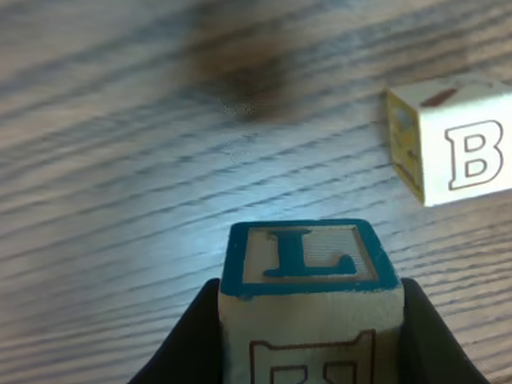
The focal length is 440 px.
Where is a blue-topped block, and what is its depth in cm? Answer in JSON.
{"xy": [296, 256], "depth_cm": 8.6}
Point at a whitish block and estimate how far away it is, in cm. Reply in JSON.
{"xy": [311, 292], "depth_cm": 7.3}
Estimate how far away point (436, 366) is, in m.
0.06
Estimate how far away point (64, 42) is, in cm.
12.7
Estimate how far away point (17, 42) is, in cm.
12.5
